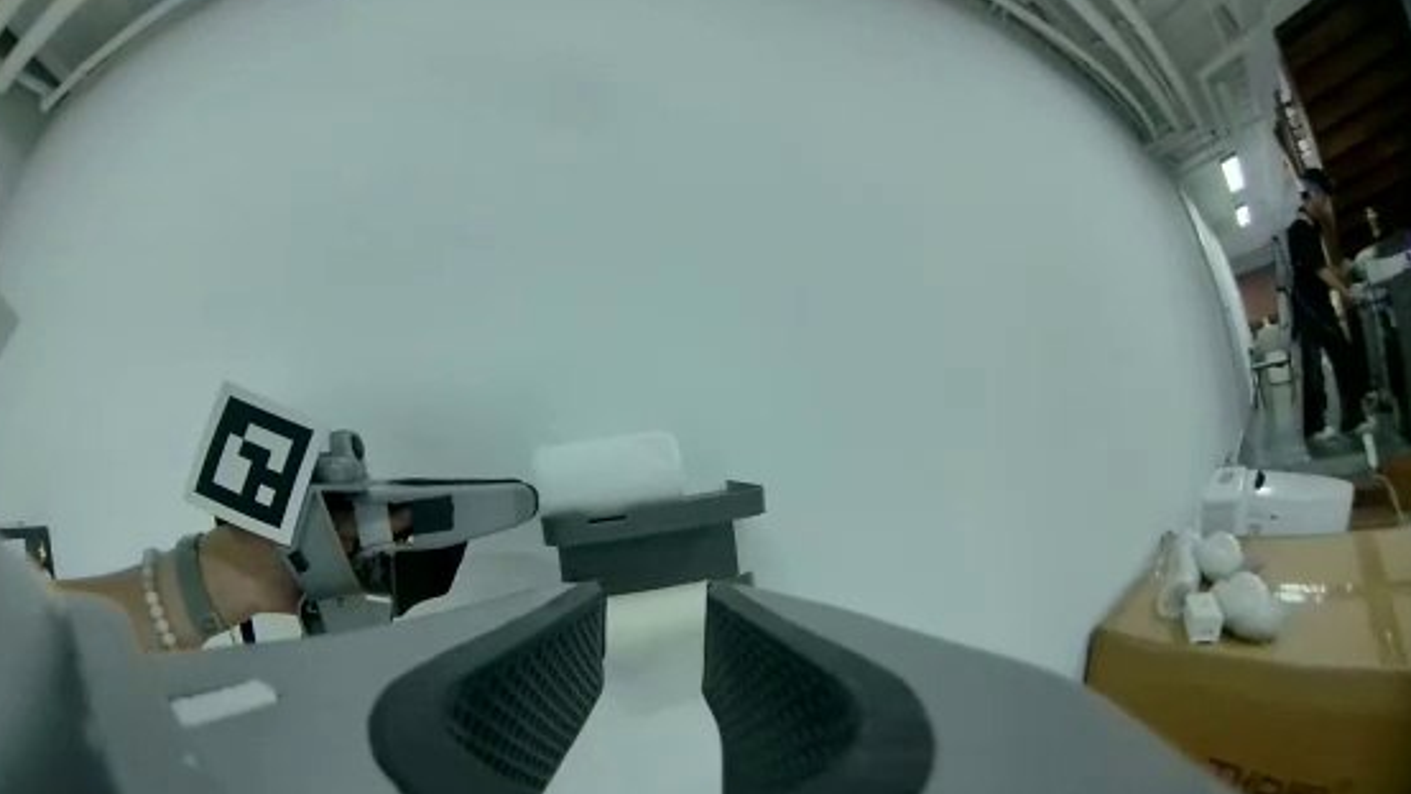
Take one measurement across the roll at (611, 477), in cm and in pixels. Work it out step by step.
Physical size ≈ 5.6 cm
Endpoints: (606, 436), (616, 512)
Size in the image = √((616 − 606)² + (512 − 436)²) = 77 px
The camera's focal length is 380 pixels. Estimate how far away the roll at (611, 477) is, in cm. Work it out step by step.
Depth = focal length × physical size ÷ size in the image = 380 × 5.6 ÷ 77 = 27.6 cm
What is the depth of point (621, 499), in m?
0.27
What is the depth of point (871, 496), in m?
0.40
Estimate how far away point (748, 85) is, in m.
0.47
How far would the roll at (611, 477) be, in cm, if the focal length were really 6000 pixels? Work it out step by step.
Depth = focal length × physical size ÷ size in the image = 6000 × 5.6 ÷ 77 = 436.4 cm
